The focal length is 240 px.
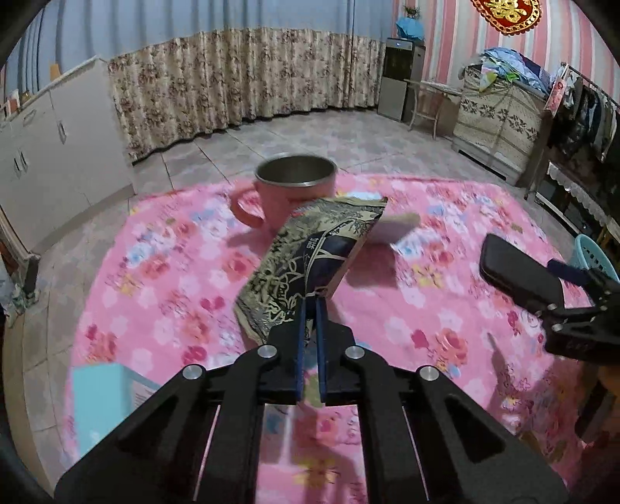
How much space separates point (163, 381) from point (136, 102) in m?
2.02

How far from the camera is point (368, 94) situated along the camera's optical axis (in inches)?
94.98

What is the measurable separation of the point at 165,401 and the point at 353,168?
1466 mm

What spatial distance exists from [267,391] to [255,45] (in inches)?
91.43

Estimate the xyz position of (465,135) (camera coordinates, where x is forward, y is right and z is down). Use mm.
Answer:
(1678, 1416, -1011)

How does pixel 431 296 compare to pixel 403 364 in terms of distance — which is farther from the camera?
pixel 431 296

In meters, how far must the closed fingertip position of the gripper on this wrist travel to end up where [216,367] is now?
0.09

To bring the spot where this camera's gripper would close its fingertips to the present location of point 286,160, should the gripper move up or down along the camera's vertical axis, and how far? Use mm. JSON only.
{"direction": "up", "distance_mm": 126}

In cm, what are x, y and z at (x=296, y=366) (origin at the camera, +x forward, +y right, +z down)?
(7.3, -0.5, 4.0)

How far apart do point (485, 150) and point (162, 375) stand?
2.38m

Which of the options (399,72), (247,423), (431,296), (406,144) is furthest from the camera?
(399,72)

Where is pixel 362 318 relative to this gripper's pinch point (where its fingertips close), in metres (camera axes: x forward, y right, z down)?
(0.057, 0.043, 0.024)

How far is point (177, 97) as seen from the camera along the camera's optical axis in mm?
1422

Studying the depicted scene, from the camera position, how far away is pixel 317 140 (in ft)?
5.58

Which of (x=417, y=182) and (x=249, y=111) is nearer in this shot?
(x=417, y=182)

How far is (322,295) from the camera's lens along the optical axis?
4.69 inches

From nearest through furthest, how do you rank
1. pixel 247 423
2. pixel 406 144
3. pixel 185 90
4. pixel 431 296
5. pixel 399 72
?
pixel 247 423, pixel 431 296, pixel 185 90, pixel 406 144, pixel 399 72

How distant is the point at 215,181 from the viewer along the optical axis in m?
1.25

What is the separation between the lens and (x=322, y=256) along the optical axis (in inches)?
4.74

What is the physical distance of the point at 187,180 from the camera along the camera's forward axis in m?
1.27

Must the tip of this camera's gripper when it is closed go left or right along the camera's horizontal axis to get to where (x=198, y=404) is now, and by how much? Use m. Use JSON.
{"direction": "left", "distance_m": 0.033}

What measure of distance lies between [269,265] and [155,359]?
0.13 m

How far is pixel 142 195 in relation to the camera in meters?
1.17

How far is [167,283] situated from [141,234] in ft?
0.34

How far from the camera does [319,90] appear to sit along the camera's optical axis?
7.082 ft

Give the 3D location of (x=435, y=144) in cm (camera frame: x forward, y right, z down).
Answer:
(191.3, 119.5, -98.0)
